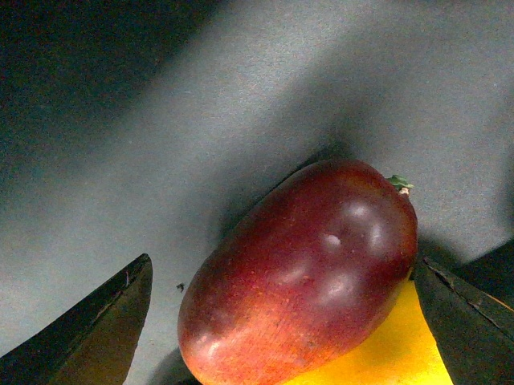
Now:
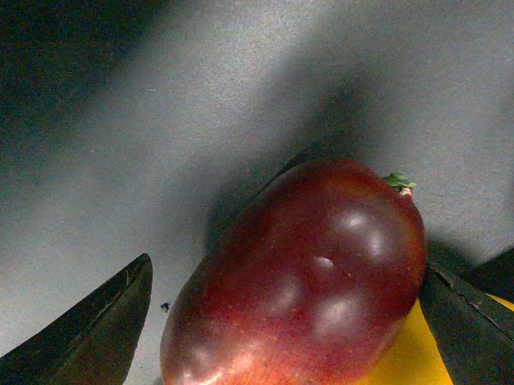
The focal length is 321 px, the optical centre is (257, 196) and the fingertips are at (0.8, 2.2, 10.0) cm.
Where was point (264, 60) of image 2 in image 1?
[287, 72]
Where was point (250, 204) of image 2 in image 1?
[274, 191]
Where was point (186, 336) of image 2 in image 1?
[208, 299]
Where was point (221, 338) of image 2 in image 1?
[240, 299]
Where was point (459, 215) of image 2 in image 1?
[449, 217]
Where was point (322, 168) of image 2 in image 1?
[335, 165]
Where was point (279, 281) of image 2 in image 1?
[295, 253]
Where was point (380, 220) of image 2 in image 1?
[381, 210]
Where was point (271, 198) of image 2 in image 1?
[293, 186]
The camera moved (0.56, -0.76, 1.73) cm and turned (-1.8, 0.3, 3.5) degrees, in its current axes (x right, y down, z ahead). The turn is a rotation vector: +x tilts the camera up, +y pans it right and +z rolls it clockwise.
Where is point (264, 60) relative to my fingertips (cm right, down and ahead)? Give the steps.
Same point in image 1: (287, 72)
Lens distortion: small
Corrected for the turn = (287, 72) rotated by (1.8, -0.3, -3.5) degrees = (278, 59)
Parallax in x = 278 - 264 = 14 px
Pixels from centre = 278 - 257 = 21 px
Depth = (focal length · move right - pixels from centre · move ahead) / parallax = (321 · 0.56 - 21 · 1.73) / 14 = (179.76 - 36.33) / 14 = 143.43 / 14 = 10.2 cm
Right of the camera = (x - centre x) · depth / focal length = (264 - 257) · 10.2 / 321 = 0.2 cm
Down from the camera = (y - centre y) · depth / focal length = (60 - 196) · 10.2 / 321 = -4.3 cm
Offset = (right, down, depth) - fingertips = (0.2, -4.3, 10.2) - (0.8, 2.2, 10.0) = (-0.6, -6.5, 0.2) cm
Between the fingers? no
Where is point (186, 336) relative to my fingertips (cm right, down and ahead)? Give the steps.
Same point in image 1: (208, 299)
Lens distortion: small
Corrected for the turn = (208, 299) rotated by (1.8, -0.3, -3.5) degrees = (213, 291)
Parallax in y = 291 - 336 = -45 px
Pixels from centre = 291 - 196 = 95 px
Depth = (focal length · move down - pixels from centre · move ahead) / parallax = (321 · (-0.76) - 95 · 1.73) / (-45) = (-243.96 - 164.35) / (-45) = -408.31 / (-45) = 9.1 cm
Right of the camera = (x - centre x) · depth / focal length = (186 - 257) · 9.1 / 321 = -2.0 cm
Down from the camera = (y - centre y) · depth / focal length = (336 - 196) · 9.1 / 321 = 4.0 cm
Offset = (right, down, depth) - fingertips = (-2.0, 4.0, 9.1) - (0.8, 2.2, 10.0) = (-2.8, 1.8, -0.9) cm
Between the fingers? maybe
